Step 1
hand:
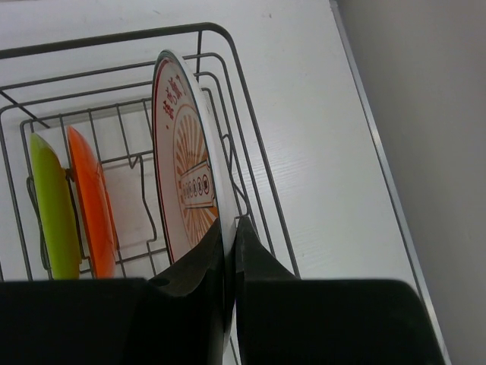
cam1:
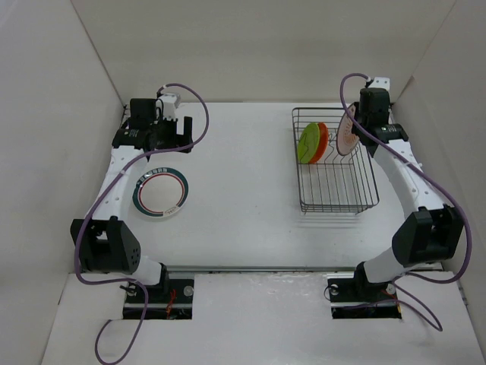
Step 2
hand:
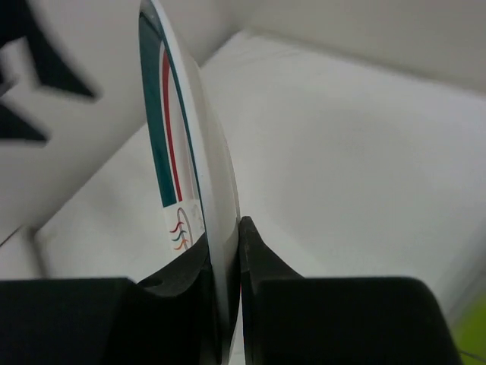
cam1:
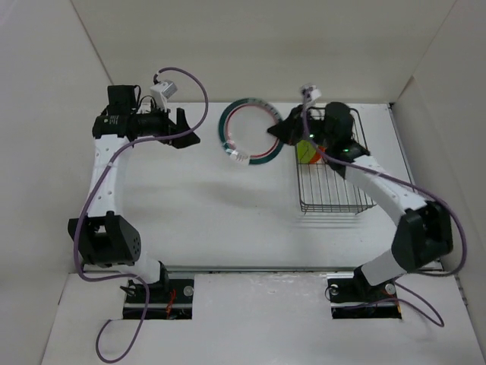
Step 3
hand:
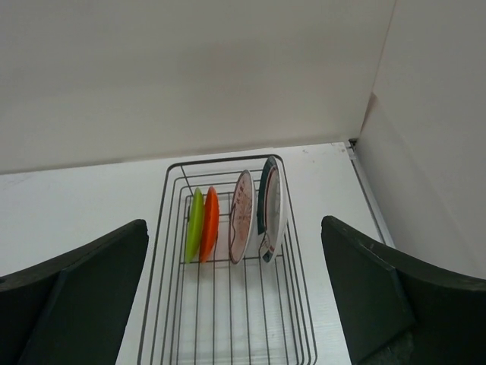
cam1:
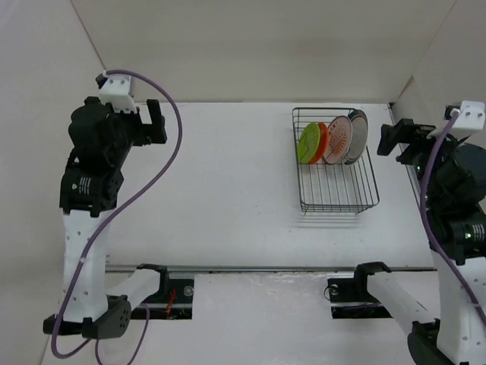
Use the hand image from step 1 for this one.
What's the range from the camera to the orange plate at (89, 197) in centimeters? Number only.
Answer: 20.5
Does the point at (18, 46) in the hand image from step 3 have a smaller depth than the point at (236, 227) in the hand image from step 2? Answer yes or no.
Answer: no
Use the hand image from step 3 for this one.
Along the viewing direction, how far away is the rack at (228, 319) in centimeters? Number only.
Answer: 54.3
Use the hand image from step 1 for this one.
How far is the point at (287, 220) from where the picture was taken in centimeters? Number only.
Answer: 37.5
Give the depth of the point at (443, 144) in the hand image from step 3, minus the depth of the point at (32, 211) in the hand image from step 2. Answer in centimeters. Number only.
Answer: -22.5
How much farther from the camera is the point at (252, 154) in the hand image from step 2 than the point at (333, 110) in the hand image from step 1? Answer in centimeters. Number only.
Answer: 12.2
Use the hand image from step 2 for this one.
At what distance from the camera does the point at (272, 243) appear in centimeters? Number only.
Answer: 43.2
